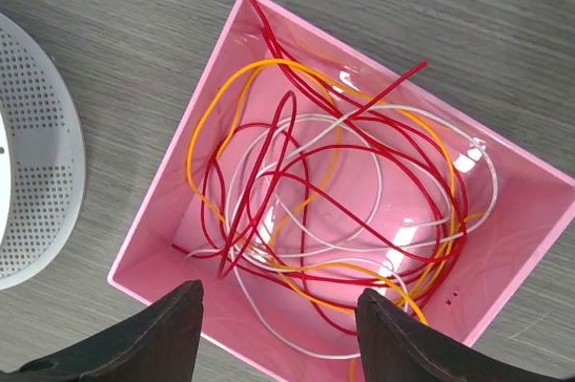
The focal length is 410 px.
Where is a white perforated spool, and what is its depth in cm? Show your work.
Location: (39, 111)
Endpoints: (9, 19), (36, 272)
Size in the image = √((36 - 9)² + (272 - 19)²) = 254 px
True size ≈ 16.5 cm
Distance = focal length × true size / size in the image = 410 × 16.5 / 254 = 26.6 cm
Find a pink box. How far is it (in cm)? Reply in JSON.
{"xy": [539, 200], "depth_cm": 18.5}
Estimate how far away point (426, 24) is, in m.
0.23
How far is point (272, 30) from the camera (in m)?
0.19
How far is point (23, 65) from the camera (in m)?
0.26
